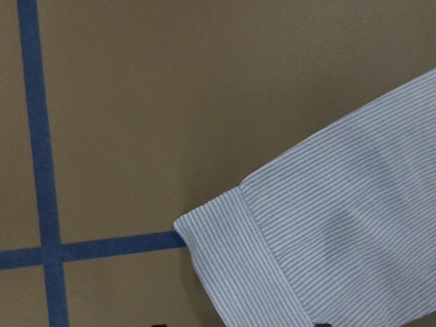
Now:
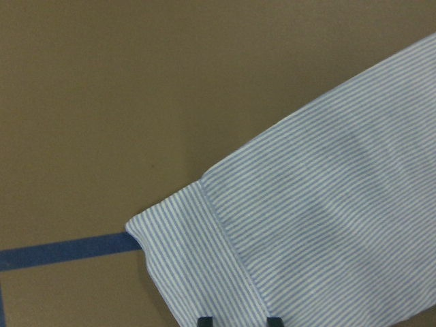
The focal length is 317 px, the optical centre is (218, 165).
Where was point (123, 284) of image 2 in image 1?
[169, 277]
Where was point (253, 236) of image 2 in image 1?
[285, 238]
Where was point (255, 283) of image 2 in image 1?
[288, 279]
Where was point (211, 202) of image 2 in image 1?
[248, 206]
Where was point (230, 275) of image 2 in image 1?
[264, 273]
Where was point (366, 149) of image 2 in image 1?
[387, 163]
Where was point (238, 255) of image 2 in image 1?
[273, 254]
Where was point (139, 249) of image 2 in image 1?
[184, 247]
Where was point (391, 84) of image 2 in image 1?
[410, 105]
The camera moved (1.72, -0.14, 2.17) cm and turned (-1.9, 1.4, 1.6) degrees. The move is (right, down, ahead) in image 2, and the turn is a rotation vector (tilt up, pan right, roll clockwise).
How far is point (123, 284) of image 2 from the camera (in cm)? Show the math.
In image 1: (169, 277)
Lens distortion: small
Corrected for the turn = (169, 277) rotated by (1.9, -1.4, -1.6) degrees = (165, 267)
Disparity in x = 165 − 123 = 42 px
Pixels from centre = 165 − 218 = -53 px
Depth = (focal length × move right − pixels from centre × move ahead) ÷ disparity = (317 × 1.72 − (-53) × 2.17) ÷ 42 = (545.24 − (-115.01)) ÷ 42 = 660.25 ÷ 42 = 15.7 cm
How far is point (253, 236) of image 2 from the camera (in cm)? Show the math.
In image 1: (285, 238)
Lens distortion: small
Corrected for the turn = (285, 238) rotated by (1.9, -1.4, -1.6) degrees = (278, 225)
Disparity in x = 278 − 253 = 25 px
Pixels from centre = 278 − 218 = 60 px
Depth = (focal length × move right − pixels from centre × move ahead) ÷ disparity = (317 × 1.72 − 60 × 2.17) ÷ 25 = (545.24 − 130.2) ÷ 25 = 415.04 ÷ 25 = 16.6 cm
